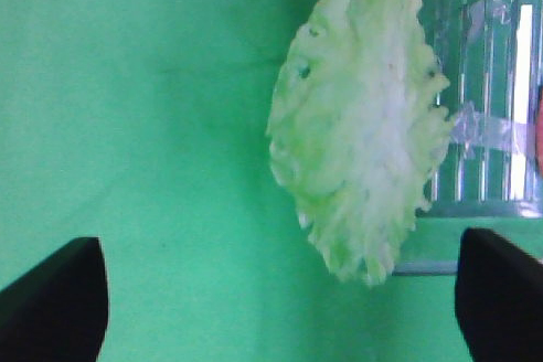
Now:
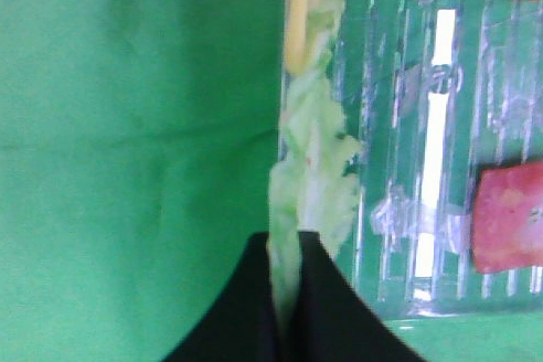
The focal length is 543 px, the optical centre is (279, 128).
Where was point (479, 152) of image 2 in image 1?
[540, 75]
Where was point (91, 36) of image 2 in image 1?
out of view
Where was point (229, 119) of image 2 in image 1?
hidden
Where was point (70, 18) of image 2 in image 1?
out of view
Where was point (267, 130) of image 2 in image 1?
hidden
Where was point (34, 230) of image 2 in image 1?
[185, 133]
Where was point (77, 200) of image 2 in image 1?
[216, 111]
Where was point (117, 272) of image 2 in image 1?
[245, 168]
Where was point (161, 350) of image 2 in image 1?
[278, 233]
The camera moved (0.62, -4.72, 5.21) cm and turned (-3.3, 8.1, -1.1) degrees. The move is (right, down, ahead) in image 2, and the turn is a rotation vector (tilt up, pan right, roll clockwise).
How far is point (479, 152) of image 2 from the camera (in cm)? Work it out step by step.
In image 1: (540, 75)
Lens distortion: small
With the camera's turn undone = (540, 75) rotated by (3.3, -8.1, 1.1) degrees = (454, 51)
Parallax in y = 51 - 152 = -101 px
Pixels from centre = 51 - 128 = -77 px
Depth = (focal length * move down - pixels from centre * move ahead) / parallax = (543 * (-4.72) - (-77) * 5.21) / (-101) = (-2562.96 - (-401.17)) / (-101) = -2161.79 / (-101) = 21.4 cm
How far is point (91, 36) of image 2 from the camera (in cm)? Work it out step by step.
In image 1: out of view, so can't triangulate
Estimated depth ≈ 17.9 cm
